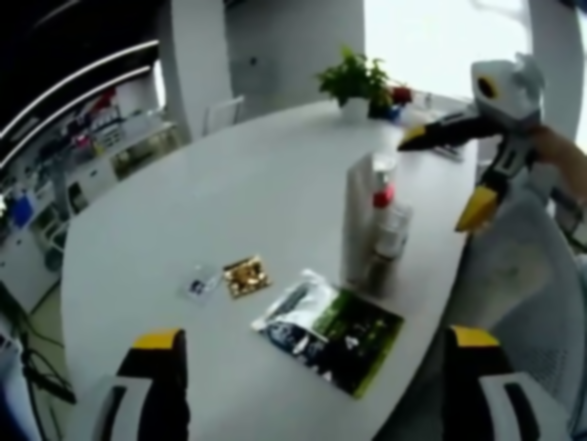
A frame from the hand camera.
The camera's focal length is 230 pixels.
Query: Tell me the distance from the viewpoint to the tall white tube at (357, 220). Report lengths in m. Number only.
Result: 0.206
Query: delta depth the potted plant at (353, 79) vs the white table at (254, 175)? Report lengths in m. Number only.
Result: 0.257
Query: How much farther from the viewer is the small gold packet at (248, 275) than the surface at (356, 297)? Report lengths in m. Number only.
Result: 0.057
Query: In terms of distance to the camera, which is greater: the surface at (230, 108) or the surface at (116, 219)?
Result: surface at (230, 108)
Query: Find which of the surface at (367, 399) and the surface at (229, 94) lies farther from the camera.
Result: surface at (229, 94)
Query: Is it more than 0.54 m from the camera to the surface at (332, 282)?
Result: no
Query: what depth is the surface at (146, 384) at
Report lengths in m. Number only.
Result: 0.193
